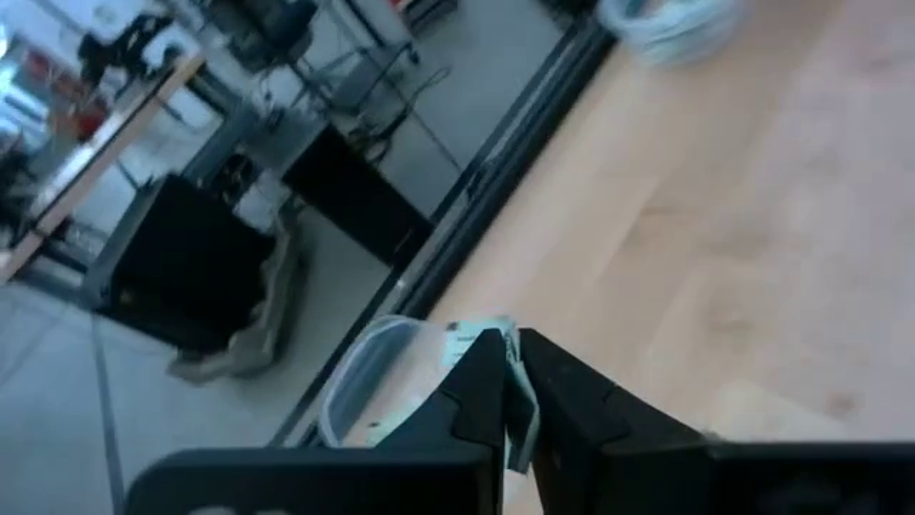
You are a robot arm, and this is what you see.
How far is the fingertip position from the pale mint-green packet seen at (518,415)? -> 1.0 in
